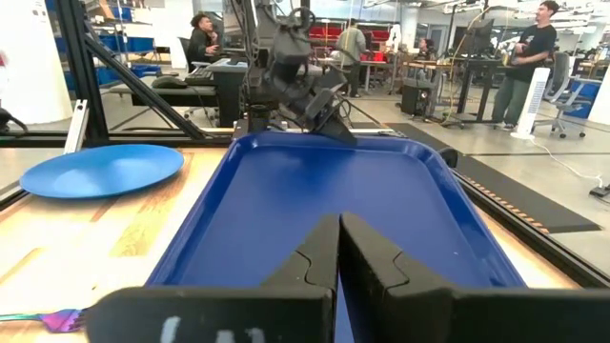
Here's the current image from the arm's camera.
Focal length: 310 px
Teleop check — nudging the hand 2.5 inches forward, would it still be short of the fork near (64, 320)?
Yes
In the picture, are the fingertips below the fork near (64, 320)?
No.
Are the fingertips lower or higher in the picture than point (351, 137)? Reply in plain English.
In the picture, the fingertips appear lower than point (351, 137).
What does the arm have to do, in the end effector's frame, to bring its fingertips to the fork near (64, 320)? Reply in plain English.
The hand-frame displacement from the fingertips to the fork near (64, 320) is 8.9 inches left, 6.5 inches down and 4.6 inches forward.
